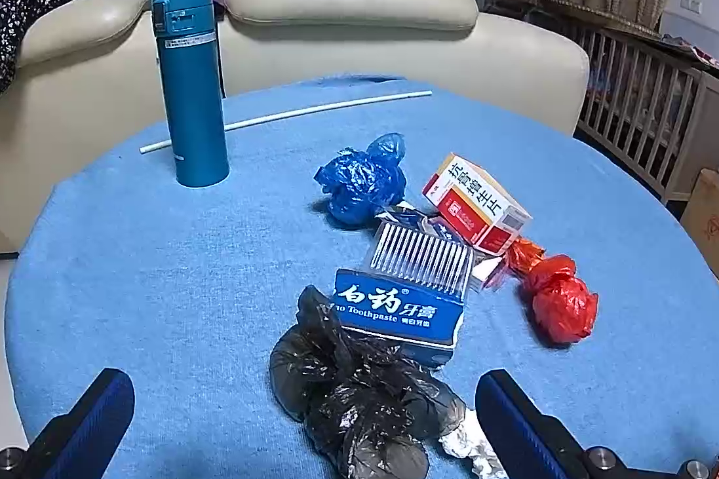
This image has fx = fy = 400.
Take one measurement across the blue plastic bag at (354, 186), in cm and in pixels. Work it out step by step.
Physical size ≈ 7.9 cm
Endpoints: (327, 197), (402, 169)
Size in pixels = √((402 - 327)² + (197 - 169)²) = 80 px
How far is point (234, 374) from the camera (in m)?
0.259
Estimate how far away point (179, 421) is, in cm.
22.8
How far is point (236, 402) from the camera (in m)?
0.241
